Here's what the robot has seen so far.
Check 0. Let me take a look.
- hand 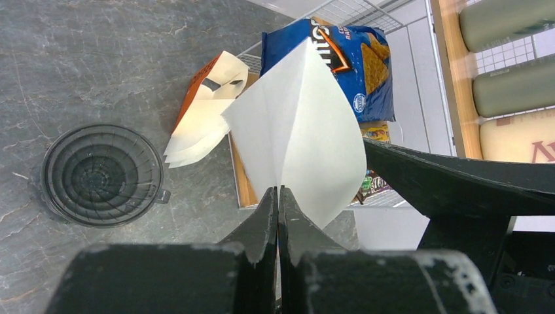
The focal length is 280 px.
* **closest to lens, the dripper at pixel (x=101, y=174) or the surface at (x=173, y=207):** dripper at pixel (x=101, y=174)
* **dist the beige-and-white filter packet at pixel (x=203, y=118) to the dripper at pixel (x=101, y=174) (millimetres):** 183
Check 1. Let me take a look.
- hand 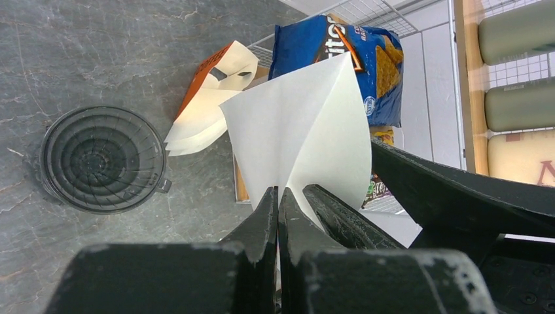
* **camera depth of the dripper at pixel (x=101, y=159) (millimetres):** 324
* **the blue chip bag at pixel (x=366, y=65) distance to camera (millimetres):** 415
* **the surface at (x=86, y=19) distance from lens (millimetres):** 407
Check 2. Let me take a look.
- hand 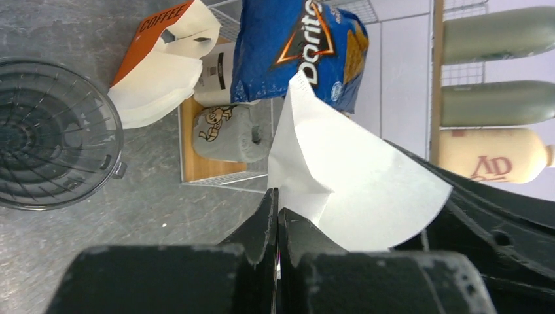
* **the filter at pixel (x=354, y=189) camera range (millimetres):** 146
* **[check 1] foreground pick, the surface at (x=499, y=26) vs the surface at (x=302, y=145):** surface at (x=302, y=145)
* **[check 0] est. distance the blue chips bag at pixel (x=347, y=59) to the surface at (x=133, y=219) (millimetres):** 350
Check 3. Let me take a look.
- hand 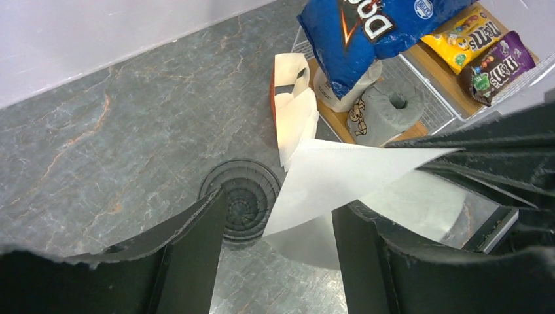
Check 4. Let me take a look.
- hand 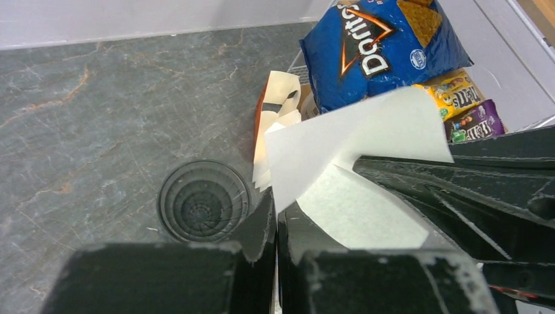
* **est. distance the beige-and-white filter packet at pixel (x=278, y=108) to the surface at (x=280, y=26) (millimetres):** 257
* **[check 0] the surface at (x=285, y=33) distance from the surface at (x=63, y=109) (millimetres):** 342
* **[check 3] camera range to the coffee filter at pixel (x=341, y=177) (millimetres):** 163
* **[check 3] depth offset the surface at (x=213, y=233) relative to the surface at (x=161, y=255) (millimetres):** 48
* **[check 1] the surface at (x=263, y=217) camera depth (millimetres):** 100
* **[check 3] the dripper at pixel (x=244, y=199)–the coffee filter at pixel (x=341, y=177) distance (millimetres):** 261
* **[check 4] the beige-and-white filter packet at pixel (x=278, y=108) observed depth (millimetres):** 615
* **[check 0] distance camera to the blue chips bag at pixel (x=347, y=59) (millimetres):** 418
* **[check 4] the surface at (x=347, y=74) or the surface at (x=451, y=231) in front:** surface at (x=451, y=231)
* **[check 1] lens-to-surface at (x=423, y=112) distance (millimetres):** 512
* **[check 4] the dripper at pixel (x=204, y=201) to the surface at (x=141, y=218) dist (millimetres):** 141
